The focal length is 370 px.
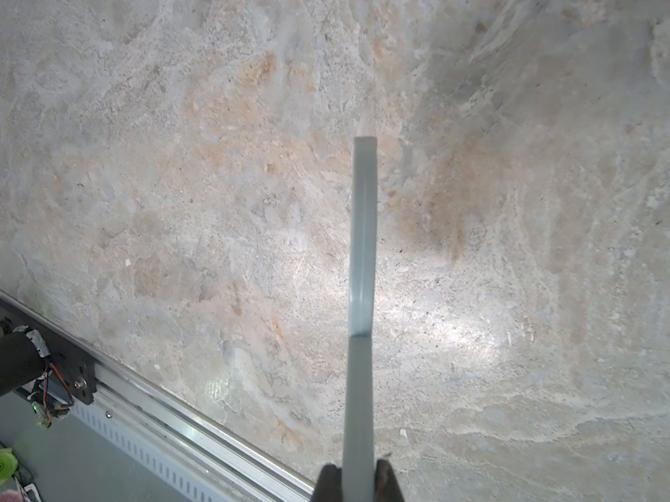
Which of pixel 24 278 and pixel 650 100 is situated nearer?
pixel 650 100

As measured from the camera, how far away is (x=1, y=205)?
0.458 metres

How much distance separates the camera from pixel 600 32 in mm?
176

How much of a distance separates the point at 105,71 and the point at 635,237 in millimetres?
396

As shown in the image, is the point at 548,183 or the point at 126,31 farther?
the point at 126,31

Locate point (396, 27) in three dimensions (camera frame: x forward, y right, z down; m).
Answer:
(0.216, 0.035, -0.117)

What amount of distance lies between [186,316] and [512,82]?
0.321 meters

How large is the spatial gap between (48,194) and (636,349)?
530 millimetres

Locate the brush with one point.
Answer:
(363, 261)

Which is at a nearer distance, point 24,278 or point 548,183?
point 548,183

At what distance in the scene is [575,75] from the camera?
0.183 metres

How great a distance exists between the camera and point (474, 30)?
0.652 feet

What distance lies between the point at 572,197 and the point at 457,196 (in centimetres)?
6.0

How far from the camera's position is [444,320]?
0.244 m

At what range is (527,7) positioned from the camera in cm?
18.6

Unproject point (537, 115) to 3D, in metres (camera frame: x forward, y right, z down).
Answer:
(0.194, 0.106, -0.065)

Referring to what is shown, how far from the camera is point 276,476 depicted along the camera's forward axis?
359 mm

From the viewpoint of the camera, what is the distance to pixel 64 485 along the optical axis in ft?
1.956
